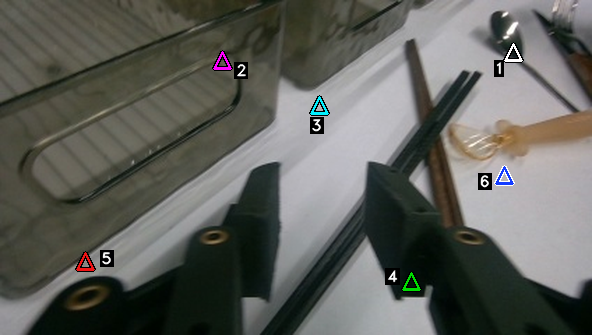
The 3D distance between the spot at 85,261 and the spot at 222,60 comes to 103 millimetres.
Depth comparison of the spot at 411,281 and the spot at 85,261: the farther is the spot at 85,261.
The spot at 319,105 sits 204 millimetres from the camera.
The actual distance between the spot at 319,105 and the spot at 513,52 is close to 196 millimetres.
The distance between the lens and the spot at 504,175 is 184 millimetres.
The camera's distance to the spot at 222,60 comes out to 127 millimetres.
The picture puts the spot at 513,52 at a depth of 266 millimetres.
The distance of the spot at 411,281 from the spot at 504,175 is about 147 millimetres.
